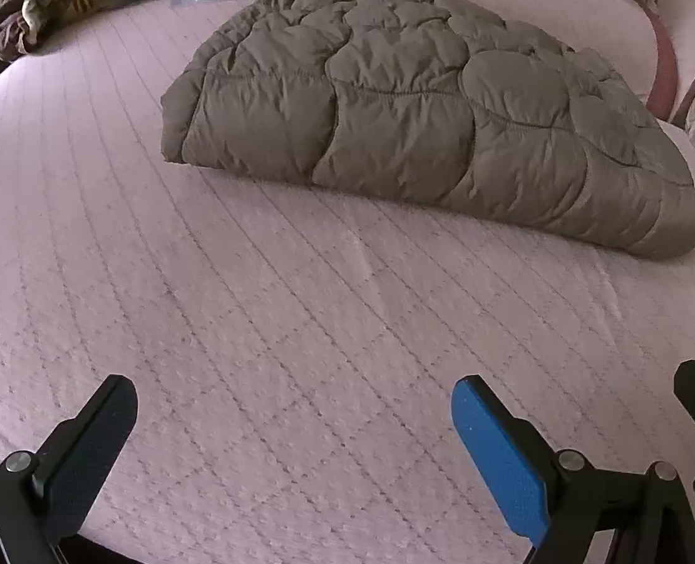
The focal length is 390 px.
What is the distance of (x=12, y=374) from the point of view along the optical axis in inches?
7.35

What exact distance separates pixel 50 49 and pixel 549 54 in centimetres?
77.3

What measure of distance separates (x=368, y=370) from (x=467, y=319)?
8.1 cm

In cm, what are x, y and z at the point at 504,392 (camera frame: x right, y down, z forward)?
(10.5, 7.2, 23.5)

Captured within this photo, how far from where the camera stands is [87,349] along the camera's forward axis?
8.32 inches

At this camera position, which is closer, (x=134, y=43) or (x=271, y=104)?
(x=271, y=104)

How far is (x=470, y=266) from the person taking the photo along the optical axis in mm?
287

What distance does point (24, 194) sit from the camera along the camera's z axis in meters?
0.266

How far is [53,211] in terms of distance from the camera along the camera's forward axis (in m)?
0.263

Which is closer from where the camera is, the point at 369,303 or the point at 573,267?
the point at 369,303

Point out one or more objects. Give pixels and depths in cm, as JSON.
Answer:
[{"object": "folded olive-grey puffy quilted coat", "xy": [423, 113], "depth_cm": 25.0}, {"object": "pink quilted bed", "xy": [235, 326], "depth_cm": 23.9}]

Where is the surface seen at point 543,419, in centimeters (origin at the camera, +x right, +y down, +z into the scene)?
(13.5, 9.2, 22.7)

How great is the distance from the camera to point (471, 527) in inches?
7.36

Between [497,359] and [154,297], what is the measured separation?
0.237 meters

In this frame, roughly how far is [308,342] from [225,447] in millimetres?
83

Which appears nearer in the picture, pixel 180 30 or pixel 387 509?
pixel 387 509

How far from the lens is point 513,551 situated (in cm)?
17.8

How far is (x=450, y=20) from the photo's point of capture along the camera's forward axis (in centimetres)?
31.1
